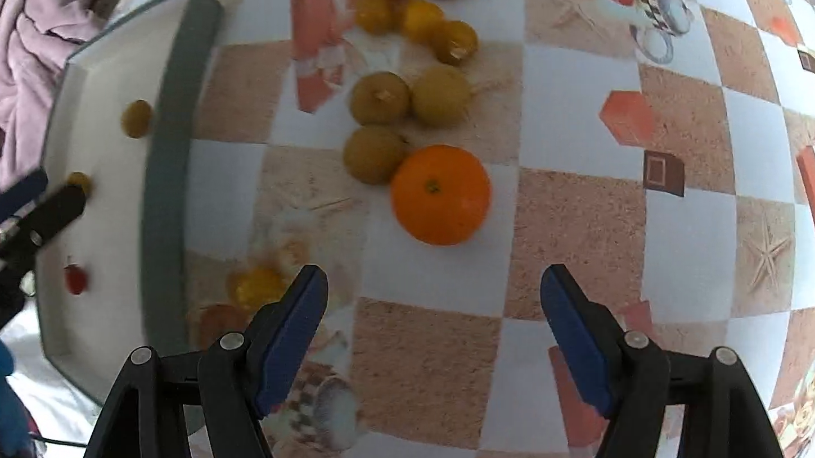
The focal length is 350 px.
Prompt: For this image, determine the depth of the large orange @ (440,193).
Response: 4.9 in

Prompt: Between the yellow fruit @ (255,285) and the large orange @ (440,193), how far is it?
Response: 3.7 in

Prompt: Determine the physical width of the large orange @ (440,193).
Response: 1.5 in

